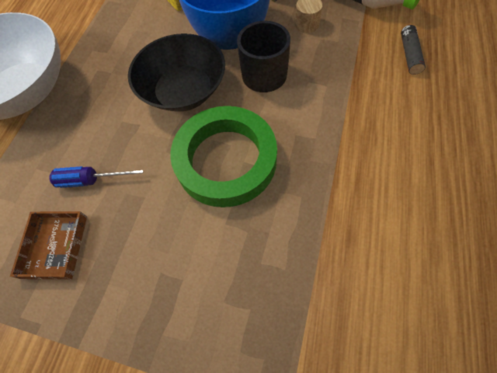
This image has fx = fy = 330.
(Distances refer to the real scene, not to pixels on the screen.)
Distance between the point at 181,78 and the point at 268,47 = 116mm
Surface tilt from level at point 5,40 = 54 deg
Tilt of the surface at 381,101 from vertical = 90 deg
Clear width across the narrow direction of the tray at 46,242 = 49mm
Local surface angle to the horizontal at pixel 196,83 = 0 deg
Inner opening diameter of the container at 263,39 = 52mm
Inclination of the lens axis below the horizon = 65 deg
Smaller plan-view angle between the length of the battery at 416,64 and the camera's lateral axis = 87 deg
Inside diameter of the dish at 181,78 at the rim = 108mm
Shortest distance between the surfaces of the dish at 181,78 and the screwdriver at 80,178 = 71mm
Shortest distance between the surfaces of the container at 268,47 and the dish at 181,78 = 17mm
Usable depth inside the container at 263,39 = 47mm
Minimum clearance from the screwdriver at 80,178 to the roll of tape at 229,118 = 33mm
